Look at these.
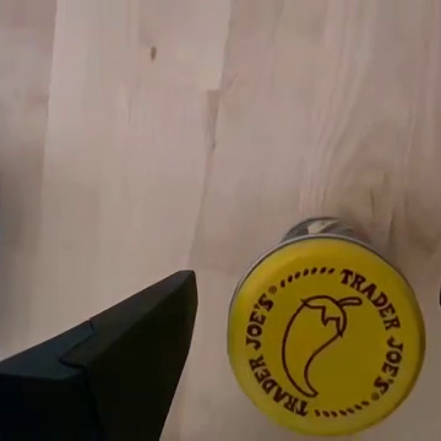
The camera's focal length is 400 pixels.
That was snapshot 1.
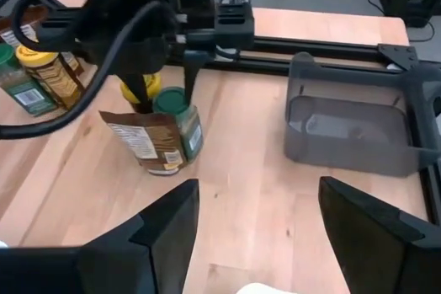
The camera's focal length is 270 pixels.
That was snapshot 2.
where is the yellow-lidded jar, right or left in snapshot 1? right
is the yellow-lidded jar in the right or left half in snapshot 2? left
